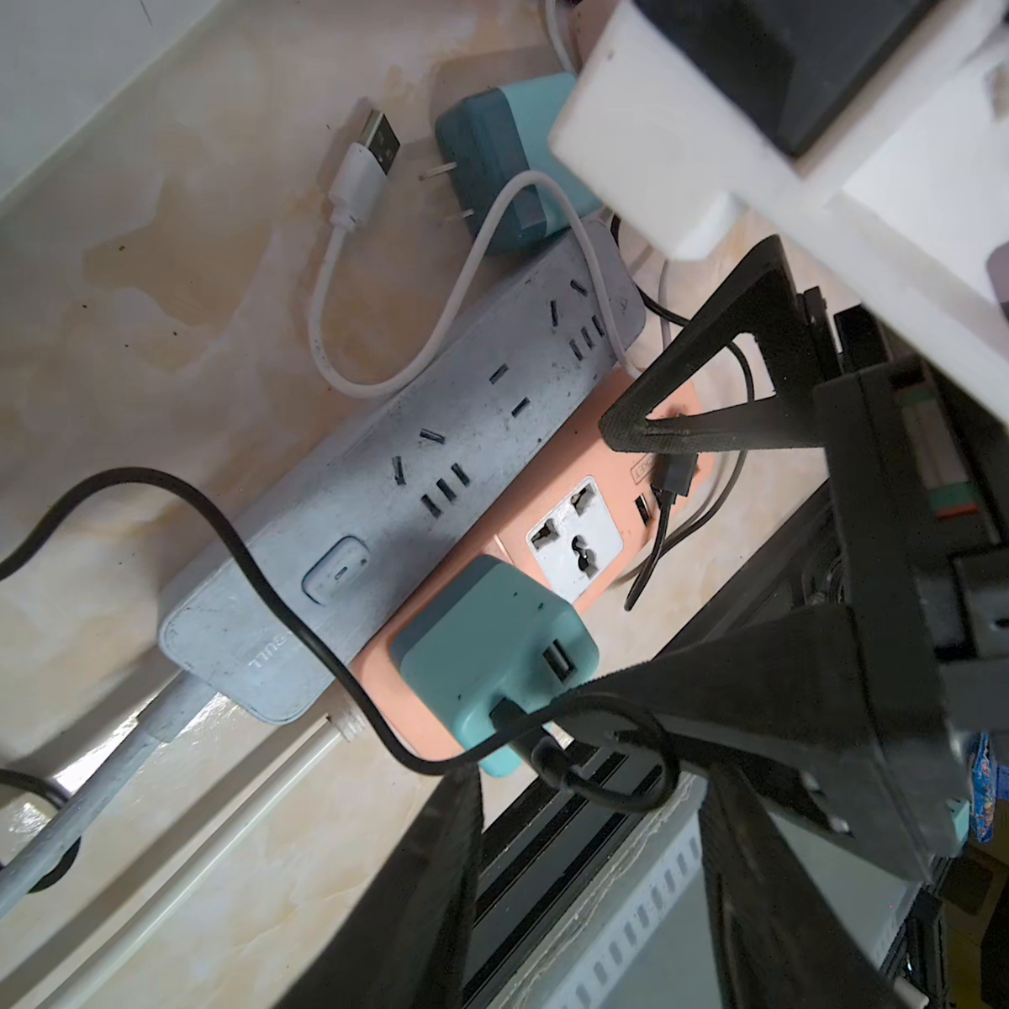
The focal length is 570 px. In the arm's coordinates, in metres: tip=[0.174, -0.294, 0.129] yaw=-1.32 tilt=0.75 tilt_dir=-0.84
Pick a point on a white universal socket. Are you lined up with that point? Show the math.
White universal socket: pixel (574, 536)
Going straight down, the gripper lands at: (414, 663)
Offset right in the image ~ 0.069 m
Offset up in the image ~ 0.019 m
Image right, in the arm's axes = (cos(yaw), sin(yaw)) = (cos(-1.32), sin(-1.32)) = (0.248, -0.969)
Image up, in the arm's axes = (-sin(yaw), cos(yaw)) = (0.969, 0.248)
Move = offset right * image right + offset up * image up = 0.069 * (0.248, -0.969) + 0.019 * (0.969, 0.248) = (0.036, -0.062) m
New position = tip + move = (0.174, -0.294) + (0.036, -0.062) = (0.210, -0.356) m
Length of the move = sqrt(0.036**2 + (-0.062)**2) = 0.072 m
Lined up (within 0.02 m)? 0.072 >= 0.02, so no
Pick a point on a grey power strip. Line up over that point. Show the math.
Grey power strip: pixel (436, 437)
Going straight down, the gripper lands at: (414, 663)
Offset right in the image ~ 0.018 m
Offset up in the image ~ 0.053 m
Image right, in the arm's axes = (cos(yaw), sin(yaw)) = (cos(-1.32), sin(-1.32)) = (0.248, -0.969)
Image up, in the arm's axes = (-sin(yaw), cos(yaw)) = (0.969, 0.248)
Move = offset right * image right + offset up * image up = 0.018 * (0.248, -0.969) + 0.053 * (0.969, 0.248) = (0.056, -0.004) m
New position = tip + move = (0.174, -0.294) + (0.056, -0.004) = (0.230, -0.298) m
Length of the move = sqrt(0.056**2 + (-0.004)**2) = 0.056 m
Already lined up (within 0.02 m)? 0.056 >= 0.02, so no
